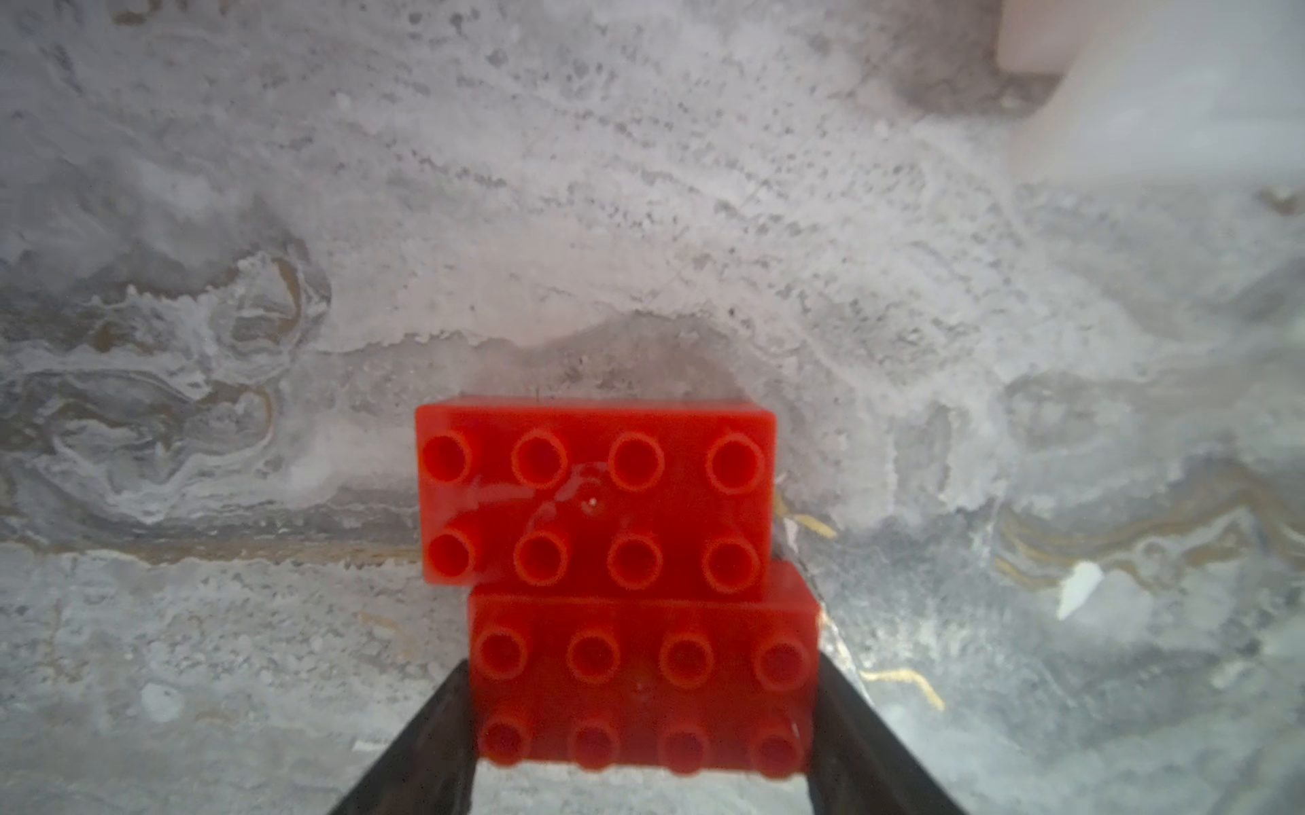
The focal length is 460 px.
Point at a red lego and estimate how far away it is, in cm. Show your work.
Location: (605, 499)
Opposite edges: (420, 495), (770, 501)
Apparent size = sqrt((770 - 420)^2 + (501 - 495)^2) = 350 px
Physical size ≈ 6.2 cm
Depth = focal length * physical size / apparent size = 460 * 6.2 / 350 = 8.1 cm
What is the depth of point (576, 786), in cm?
11.1
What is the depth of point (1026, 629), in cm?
10.0
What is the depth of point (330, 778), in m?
0.114
